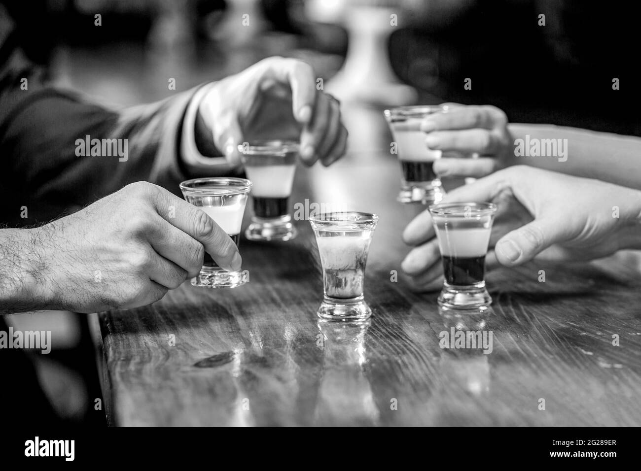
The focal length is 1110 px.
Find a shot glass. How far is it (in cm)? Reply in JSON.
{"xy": [344, 262], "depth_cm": 71.9}
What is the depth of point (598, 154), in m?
0.999
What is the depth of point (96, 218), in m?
0.731
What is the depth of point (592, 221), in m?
0.807
